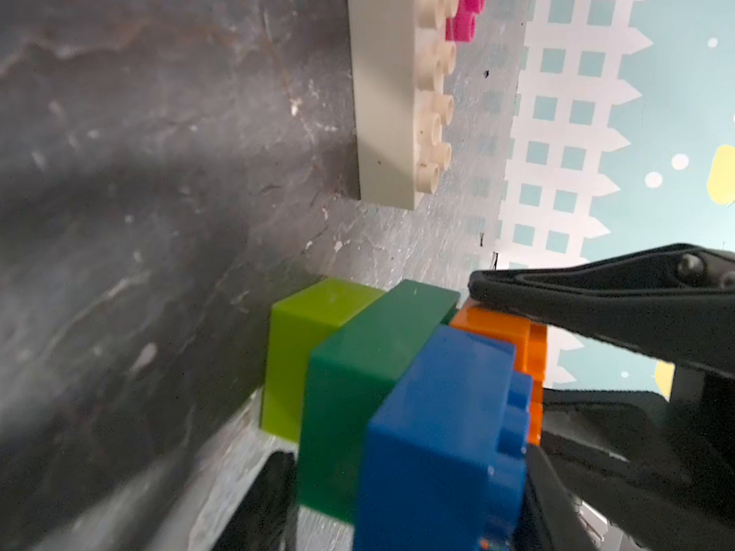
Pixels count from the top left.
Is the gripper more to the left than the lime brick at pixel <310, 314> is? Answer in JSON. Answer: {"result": false}
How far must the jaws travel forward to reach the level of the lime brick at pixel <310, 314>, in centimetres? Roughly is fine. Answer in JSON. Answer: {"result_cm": 3}
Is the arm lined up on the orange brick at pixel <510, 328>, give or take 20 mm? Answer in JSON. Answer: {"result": false}
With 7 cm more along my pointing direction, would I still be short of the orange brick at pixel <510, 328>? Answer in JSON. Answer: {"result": false}
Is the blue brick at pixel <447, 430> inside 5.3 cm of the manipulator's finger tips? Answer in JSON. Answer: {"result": true}
